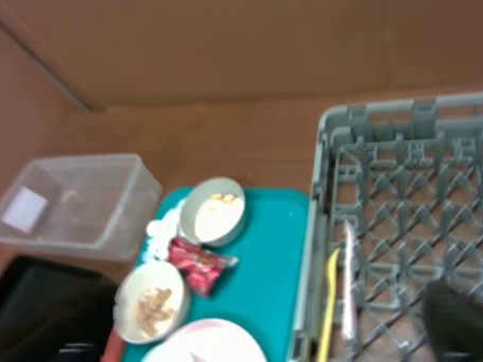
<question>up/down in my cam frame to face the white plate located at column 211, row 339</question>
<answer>down</answer>
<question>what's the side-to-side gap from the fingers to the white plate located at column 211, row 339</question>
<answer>8.1 cm left</answer>
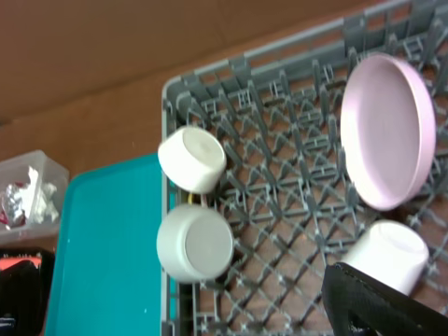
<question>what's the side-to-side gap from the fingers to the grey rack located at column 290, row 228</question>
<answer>16.7 cm right</answer>
